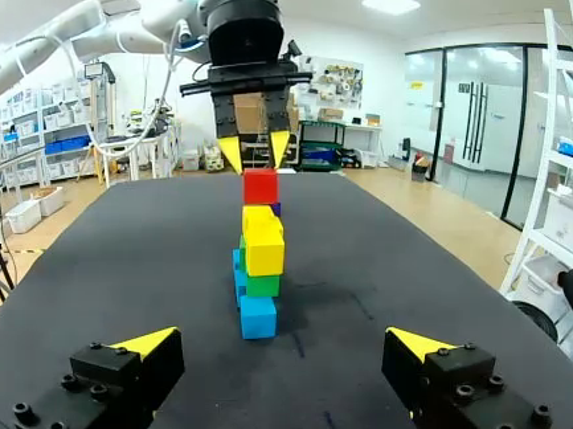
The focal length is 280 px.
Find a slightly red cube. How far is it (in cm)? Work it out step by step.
Location: (260, 180)
Opposite edges: (244, 188), (277, 185)
Apparent size = √((277 − 244)² + (188 − 185)²) = 33 px
Actual size ≈ 3.1 cm
Distance from the camera = focal length × actual size ÷ apparent size = 280 × 3.1 ÷ 33 = 26.3 cm
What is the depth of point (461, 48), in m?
2.890
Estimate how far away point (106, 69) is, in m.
2.965
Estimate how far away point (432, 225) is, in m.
2.461
